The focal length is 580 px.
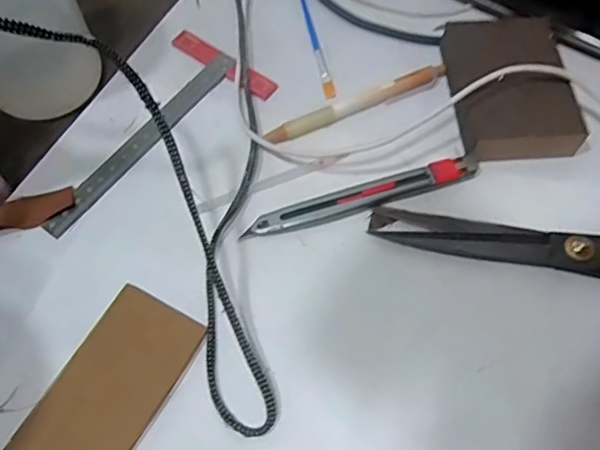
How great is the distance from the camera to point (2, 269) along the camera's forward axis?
1.078ft

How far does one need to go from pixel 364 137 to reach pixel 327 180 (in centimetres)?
4.5

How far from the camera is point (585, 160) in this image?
0.363m

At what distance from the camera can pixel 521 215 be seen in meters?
0.342

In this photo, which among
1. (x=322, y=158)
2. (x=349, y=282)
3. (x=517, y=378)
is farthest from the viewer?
(x=322, y=158)

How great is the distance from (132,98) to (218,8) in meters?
0.099

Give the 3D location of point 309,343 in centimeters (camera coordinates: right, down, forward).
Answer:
(0.5, 6.3, 30.8)

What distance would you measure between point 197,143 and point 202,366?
14.5 cm

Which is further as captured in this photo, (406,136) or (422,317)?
(406,136)

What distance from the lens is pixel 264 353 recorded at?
307 mm

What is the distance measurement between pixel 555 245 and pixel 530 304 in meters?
0.039

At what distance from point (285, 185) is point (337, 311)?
0.086 metres

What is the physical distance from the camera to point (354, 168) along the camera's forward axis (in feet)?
1.197

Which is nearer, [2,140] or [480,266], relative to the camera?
[480,266]

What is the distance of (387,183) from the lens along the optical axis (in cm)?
35.0

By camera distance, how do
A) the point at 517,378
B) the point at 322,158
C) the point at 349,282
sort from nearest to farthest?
1. the point at 517,378
2. the point at 349,282
3. the point at 322,158

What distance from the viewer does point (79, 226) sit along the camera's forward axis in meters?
0.347

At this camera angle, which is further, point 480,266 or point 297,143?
point 297,143

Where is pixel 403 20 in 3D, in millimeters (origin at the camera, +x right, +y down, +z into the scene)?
(76, -150, 423)

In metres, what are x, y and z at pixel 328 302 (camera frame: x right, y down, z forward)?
(0.016, 0.043, 0.320)

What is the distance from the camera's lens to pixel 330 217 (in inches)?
13.56

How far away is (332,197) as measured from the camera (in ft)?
1.154

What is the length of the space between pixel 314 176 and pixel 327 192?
1.4 cm
